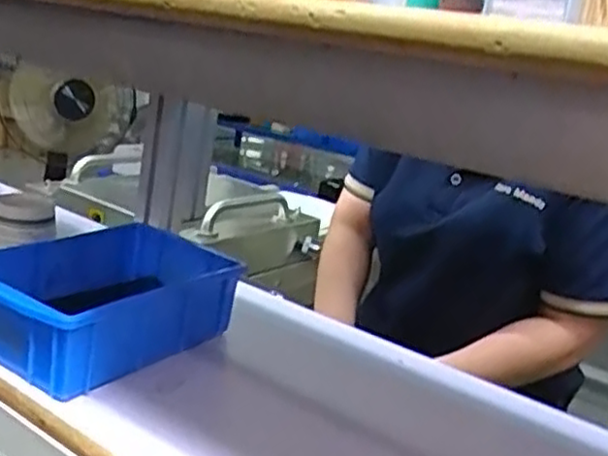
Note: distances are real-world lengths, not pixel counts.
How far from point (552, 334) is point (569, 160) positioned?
61.8 centimetres

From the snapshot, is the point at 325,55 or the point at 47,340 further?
the point at 47,340

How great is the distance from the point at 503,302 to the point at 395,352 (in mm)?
296

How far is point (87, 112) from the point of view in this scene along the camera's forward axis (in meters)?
1.900

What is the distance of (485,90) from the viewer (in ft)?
0.862

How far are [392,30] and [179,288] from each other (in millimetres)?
327

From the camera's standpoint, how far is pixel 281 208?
60.95 inches

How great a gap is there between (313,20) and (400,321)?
2.450 ft

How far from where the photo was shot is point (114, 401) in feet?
1.540

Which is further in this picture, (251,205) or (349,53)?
(251,205)

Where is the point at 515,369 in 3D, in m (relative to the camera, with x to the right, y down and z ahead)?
(0.242, 0.162, 0.840)

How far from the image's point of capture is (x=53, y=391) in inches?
17.70

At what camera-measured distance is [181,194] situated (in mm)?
823

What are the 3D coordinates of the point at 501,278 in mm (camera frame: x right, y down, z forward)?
(227, 58, 837)

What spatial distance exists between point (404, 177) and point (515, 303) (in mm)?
204

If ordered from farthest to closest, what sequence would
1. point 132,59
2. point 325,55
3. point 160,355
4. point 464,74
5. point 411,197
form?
point 411,197 > point 160,355 > point 132,59 > point 325,55 > point 464,74

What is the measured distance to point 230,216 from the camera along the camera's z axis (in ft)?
4.880

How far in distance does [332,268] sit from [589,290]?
1.136 feet

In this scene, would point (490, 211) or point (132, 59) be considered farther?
point (490, 211)

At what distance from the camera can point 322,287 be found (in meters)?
1.037

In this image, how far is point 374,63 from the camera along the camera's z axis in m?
0.274

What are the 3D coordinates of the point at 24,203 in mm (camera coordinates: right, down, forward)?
(-243, -21, 597)

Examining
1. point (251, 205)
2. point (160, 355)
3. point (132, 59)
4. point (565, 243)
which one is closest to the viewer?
point (132, 59)
